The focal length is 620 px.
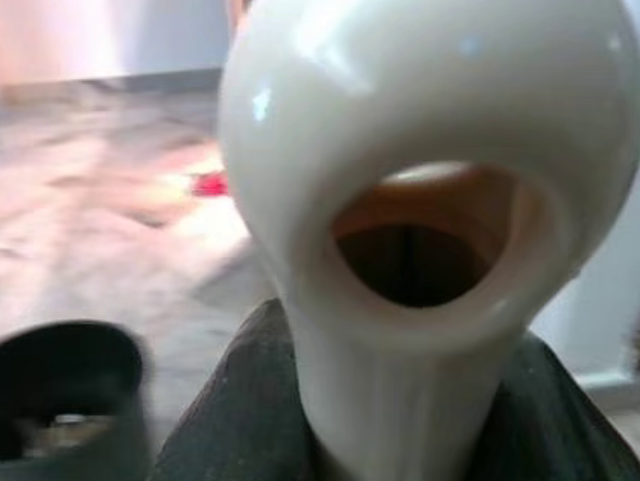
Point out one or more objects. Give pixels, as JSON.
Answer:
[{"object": "brush handle", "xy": [434, 192]}]

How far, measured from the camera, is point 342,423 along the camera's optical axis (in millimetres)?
59

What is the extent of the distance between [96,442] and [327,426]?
78.0 centimetres

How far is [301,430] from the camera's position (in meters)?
0.062

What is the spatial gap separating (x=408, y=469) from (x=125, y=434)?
2.603 feet

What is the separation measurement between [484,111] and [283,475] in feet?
0.122

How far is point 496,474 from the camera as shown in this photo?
64 millimetres

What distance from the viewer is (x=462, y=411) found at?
5.9 cm

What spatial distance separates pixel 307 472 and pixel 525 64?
4.2cm

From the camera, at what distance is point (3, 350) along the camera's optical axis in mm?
839

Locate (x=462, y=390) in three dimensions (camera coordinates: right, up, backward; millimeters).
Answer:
(13, -14, -57)

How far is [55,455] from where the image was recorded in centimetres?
73.5

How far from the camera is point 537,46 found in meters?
0.048

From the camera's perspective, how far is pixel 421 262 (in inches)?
2.48

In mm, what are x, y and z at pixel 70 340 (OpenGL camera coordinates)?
(-354, -142, -876)
